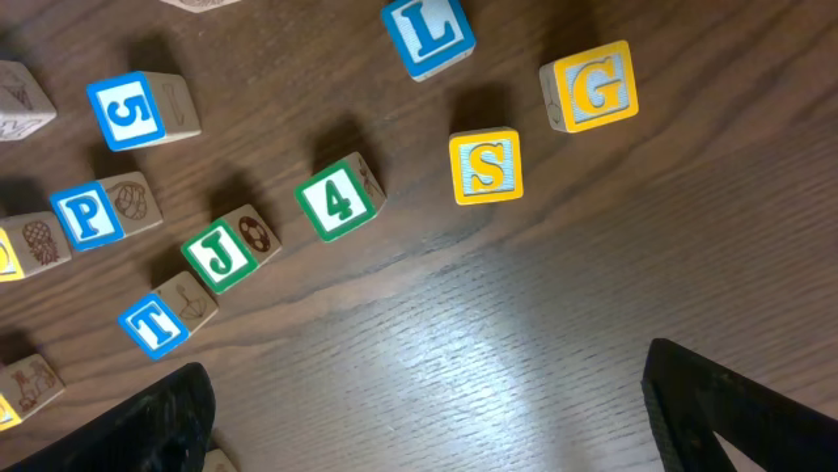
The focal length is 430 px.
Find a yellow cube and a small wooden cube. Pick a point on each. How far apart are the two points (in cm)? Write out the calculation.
Yellow cube: pixel (589, 87), depth ≈ 17.2 cm
Small wooden cube: pixel (28, 110), depth ≈ 20.9 cm
Offset across the image ≈ 26.3 cm
Depth offset = 20.9 - 17.2 = 3.7 cm
Total distance = √(offset across the image² + depth offset²) = √(26.3² + 3.7²) = 26.6 cm
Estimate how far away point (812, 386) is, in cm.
23.5
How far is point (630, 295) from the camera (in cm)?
22.8
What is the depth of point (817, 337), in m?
0.227
